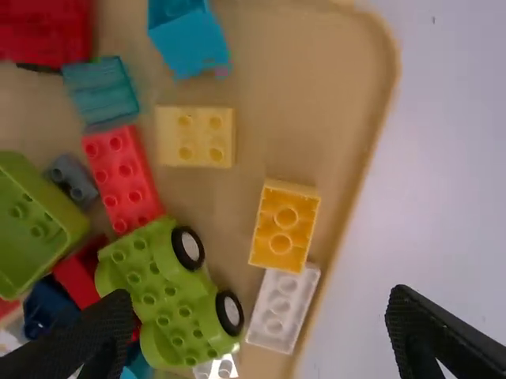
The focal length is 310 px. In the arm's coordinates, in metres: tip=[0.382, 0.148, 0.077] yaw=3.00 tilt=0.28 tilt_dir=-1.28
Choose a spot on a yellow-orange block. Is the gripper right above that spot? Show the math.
Yellow-orange block: pixel (285, 224)
Where the gripper would land: (278, 226)
Gap right in the image ≈ 0.004 m
Gap up in the image ≈ 0.002 m
Image right, in the arm's axes = (cos(yaw), sin(yaw)) = (cos(3.00), sin(3.00)) = (-0.990, 0.141)
Image up, in the arm's axes = (-sin(yaw), cos(yaw)) = (-0.141, -0.990)
Move = gap right × image right + gap up × image up = 0.004 × (-0.990, 0.141) + 0.002 × (-0.141, -0.990) = (-0.004, -0.001) m
Goal = tip + move = (0.382, 0.148) + (-0.004, -0.001) = (0.378, 0.147) m
Distance to move = √((-0.004)² + (-0.001)²) = 0.004 m
Lined up (within 0.02 m)? 0.004 < 0.02, so yes
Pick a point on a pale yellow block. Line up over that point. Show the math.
Pale yellow block: pixel (194, 137)
Where the gripper would land: (278, 226)
Gap right in the image ≈ -0.044 m
Gap up in the image ≈ 0.049 m
Image right, in the arm's axes = (cos(yaw), sin(yaw)) = (cos(3.00), sin(3.00)) = (-0.990, 0.141)
Image up, in the arm's axes = (-sin(yaw), cos(yaw)) = (-0.141, -0.990)
Move = gap right × image right + gap up × image up = -0.044 × (-0.990, 0.141) + 0.049 × (-0.141, -0.990) = (0.037, -0.055) m
Goal = tip + move = (0.382, 0.148) + (0.037, -0.055) = (0.419, 0.093) m
Distance to move = √(0.037² + (-0.055)²) = 0.066 m
Already lined up (within 0.02 m)? 0.066 ≥ 0.02, so no
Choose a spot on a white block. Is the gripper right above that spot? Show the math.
White block: pixel (284, 309)
Where the gripper would land: (278, 226)
Gap right in the image ≈ 0.003 m
Gap up in the image ≈ -0.059 m
Image right, in the arm's axes = (cos(yaw), sin(yaw)) = (cos(3.00), sin(3.00)) = (-0.990, 0.141)
Image up, in the arm's axes = (-sin(yaw), cos(yaw)) = (-0.141, -0.990)
Move = gap right × image right + gap up × image up = 0.003 × (-0.990, 0.141) + (-0.059) × (-0.141, -0.990) = (0.005, 0.059) m
Goal = tip + move = (0.382, 0.148) + (0.005, 0.059) = (0.387, 0.207) m
Distance to move = √(0.005² + 0.059²) = 0.059 m
Lined up (within 0.02 m)? 0.059 ≥ 0.02, so no
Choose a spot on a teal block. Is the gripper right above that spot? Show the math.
Teal block: pixel (101, 90)
Where the gripper would land: (278, 226)
Gap right in the image ≈ -0.095 m
Gap up in the image ≈ 0.074 m
Image right, in the arm's axes = (cos(yaw), sin(yaw)) = (cos(3.00), sin(3.00)) = (-0.990, 0.141)
Image up, in the arm's axes = (-sin(yaw), cos(yaw)) = (-0.141, -0.990)
Move = gap right × image right + gap up × image up = -0.095 × (-0.990, 0.141) + 0.074 × (-0.141, -0.990) = (0.084, -0.087) m
Goal = tip + move = (0.382, 0.148) + (0.084, -0.087) = (0.466, 0.061) m
Distance to move = √(0.084² + (-0.087)²) = 0.121 m
Lined up (within 0.02 m)? 0.121 ≥ 0.02, so no
